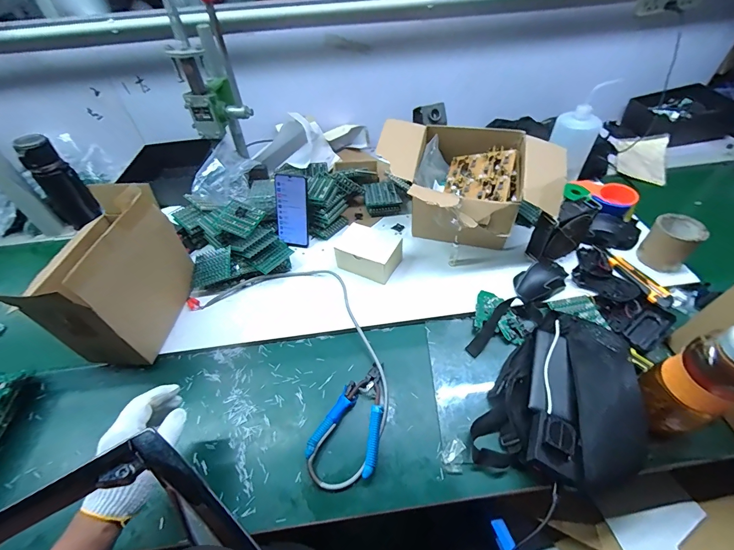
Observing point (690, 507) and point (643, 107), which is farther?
point (643, 107)

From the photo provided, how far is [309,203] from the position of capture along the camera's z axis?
778 millimetres

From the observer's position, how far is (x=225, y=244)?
0.76 meters

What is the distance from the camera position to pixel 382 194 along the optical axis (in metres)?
0.86

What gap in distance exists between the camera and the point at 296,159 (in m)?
0.98

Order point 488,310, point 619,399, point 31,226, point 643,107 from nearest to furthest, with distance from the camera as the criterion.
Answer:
1. point 619,399
2. point 488,310
3. point 31,226
4. point 643,107

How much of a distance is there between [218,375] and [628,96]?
1.42 metres

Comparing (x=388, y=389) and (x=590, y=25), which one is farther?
(x=590, y=25)

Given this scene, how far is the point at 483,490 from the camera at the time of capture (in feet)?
1.65

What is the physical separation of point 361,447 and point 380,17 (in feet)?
3.44

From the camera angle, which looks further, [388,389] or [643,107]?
[643,107]

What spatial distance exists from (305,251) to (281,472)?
0.45 meters

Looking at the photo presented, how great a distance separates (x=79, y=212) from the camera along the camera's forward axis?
871 millimetres

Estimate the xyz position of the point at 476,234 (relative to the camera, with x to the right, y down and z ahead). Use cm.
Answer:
(24.4, -9.1, 77.9)

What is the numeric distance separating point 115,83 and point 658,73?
1.52m

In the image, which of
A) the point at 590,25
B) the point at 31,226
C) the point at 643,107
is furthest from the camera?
the point at 643,107

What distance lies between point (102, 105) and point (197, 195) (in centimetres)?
44.7

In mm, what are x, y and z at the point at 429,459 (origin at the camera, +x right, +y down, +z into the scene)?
(95, 279, 532)

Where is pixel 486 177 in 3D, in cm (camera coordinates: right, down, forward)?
(24.6, -20.1, 72.4)

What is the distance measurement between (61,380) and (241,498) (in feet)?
1.34

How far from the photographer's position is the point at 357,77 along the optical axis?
107.0 cm

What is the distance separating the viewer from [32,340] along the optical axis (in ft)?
2.35

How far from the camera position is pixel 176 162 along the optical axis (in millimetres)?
1002
